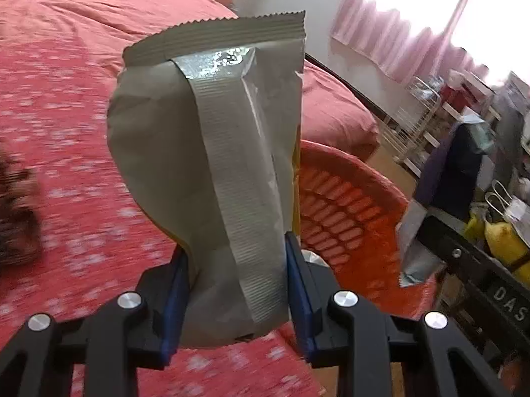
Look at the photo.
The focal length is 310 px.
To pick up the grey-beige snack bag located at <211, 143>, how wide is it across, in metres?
0.06 metres
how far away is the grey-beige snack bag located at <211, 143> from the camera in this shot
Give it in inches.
3 inches
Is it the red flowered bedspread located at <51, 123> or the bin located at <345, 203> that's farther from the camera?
the bin
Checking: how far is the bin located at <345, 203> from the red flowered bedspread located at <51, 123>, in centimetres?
40 centimetres
